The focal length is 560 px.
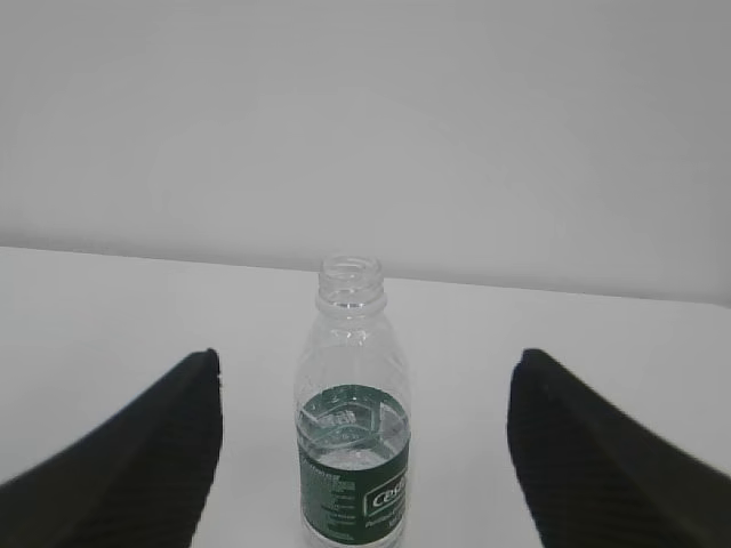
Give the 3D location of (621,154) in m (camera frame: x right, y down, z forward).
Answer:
(0.230, -0.089, 0.511)

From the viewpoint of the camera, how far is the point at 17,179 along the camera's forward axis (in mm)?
611

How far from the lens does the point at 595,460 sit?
0.267 feet

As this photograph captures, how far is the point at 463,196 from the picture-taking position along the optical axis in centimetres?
55.2

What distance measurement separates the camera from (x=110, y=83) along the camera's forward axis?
0.54 m

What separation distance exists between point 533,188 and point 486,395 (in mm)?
215

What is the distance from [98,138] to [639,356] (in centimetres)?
54.7

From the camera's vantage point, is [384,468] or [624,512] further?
[384,468]

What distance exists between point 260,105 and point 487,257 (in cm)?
27.2

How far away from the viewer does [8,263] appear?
0.60 m

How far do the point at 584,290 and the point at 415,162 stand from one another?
22.4cm

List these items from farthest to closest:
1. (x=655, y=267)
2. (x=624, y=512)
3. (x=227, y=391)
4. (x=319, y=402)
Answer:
(x=655, y=267)
(x=227, y=391)
(x=319, y=402)
(x=624, y=512)

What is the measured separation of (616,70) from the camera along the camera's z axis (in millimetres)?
477

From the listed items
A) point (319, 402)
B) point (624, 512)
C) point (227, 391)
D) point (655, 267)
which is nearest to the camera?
point (624, 512)

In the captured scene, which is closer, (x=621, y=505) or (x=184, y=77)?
(x=621, y=505)

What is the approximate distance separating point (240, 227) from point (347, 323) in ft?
1.24

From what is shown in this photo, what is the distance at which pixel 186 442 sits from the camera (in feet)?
0.31

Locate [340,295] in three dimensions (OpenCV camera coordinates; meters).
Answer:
(-0.012, 0.019, 0.250)

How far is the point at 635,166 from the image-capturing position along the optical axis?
51.4 centimetres

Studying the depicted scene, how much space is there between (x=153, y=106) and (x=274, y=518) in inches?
15.60

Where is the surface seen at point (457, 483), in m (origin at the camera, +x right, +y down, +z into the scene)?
(0.057, 0.147, 0.359)

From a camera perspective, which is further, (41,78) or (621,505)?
(41,78)

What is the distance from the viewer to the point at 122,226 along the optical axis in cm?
62.4
